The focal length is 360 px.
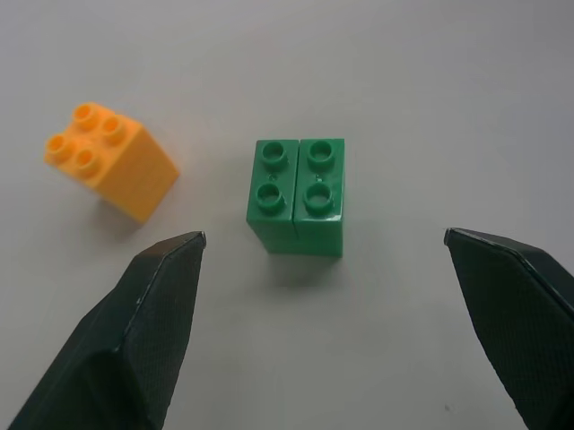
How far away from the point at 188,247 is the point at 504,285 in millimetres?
73

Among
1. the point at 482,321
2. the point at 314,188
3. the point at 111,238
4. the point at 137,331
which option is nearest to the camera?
the point at 137,331

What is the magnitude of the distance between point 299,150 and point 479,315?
0.256 ft

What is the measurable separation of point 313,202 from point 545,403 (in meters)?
0.08

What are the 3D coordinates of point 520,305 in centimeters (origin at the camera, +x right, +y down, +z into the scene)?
(4.7, 1.8, 7.0)

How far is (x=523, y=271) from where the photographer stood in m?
0.07

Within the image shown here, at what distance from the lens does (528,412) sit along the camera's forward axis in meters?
0.07

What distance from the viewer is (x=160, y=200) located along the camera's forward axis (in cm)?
16.9

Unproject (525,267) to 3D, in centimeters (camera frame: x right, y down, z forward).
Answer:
(4.8, 1.0, 7.0)

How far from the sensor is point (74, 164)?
0.13 metres

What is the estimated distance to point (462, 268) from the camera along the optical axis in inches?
3.70

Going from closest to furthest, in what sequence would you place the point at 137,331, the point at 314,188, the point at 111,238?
the point at 137,331 < the point at 314,188 < the point at 111,238

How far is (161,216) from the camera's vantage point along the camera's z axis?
0.17 m

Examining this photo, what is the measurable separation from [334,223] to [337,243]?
15 millimetres

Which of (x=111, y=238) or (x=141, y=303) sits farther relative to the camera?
(x=111, y=238)

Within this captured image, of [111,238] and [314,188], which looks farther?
[111,238]

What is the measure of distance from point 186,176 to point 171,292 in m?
0.11

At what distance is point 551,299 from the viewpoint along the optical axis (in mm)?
63

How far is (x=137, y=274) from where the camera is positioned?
69mm

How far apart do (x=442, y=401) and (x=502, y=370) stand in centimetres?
2.2

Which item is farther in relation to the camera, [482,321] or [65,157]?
[65,157]

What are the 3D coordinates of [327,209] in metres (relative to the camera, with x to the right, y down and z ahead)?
(0.013, -0.002, 0.117)

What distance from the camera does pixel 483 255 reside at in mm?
83
